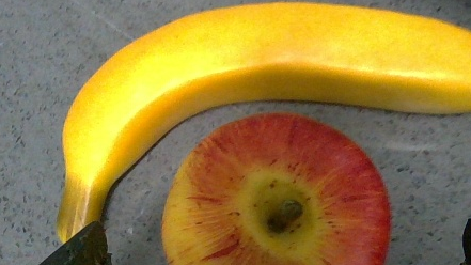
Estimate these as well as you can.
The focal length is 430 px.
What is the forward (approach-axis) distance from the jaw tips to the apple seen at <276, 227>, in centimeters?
1 cm.

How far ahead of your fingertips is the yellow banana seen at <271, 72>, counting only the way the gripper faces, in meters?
0.08 m.

